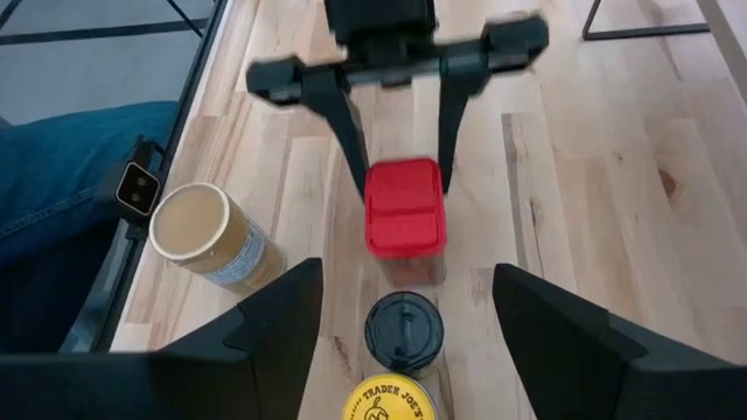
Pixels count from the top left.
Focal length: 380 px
> If the items were listed from top to bottom as they appear in the image, would the yellow lid come after the black-topped jar?
(a) yes
(b) no
a
> If the gripper ignored the item closer to the image's bottom edge, which of the black-topped jar or the yellow lid would it pick?
(a) the yellow lid
(b) the black-topped jar
b
